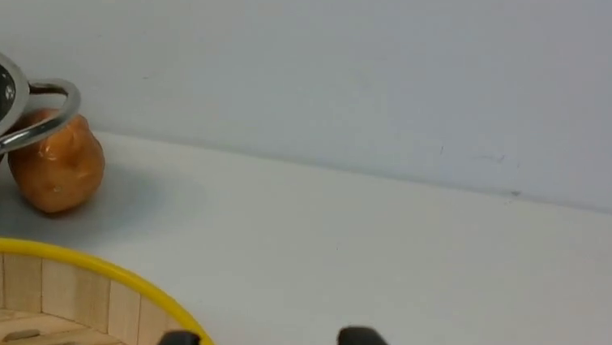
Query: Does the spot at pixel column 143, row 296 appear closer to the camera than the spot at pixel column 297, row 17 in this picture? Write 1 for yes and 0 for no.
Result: 1
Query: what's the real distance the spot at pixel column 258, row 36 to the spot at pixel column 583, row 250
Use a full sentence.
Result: A straight line from the spot at pixel column 258, row 36 to the spot at pixel column 583, row 250 would be 28.3 cm long.
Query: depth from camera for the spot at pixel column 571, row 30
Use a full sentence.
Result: Measured from the camera, the spot at pixel column 571, row 30 is 54.7 cm away.
